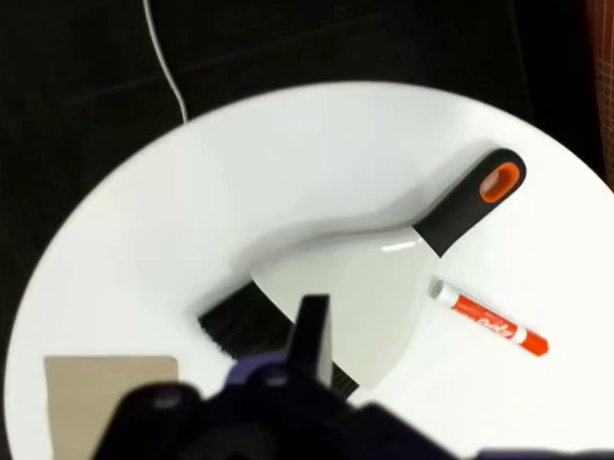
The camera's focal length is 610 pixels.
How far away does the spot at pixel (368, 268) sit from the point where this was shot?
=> 478 millimetres
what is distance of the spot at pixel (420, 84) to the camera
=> 1153 millimetres
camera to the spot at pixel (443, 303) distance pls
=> 514 millimetres
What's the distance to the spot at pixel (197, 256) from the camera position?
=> 505 millimetres
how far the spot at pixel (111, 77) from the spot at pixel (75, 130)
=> 120 millimetres
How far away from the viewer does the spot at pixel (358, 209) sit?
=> 496 millimetres
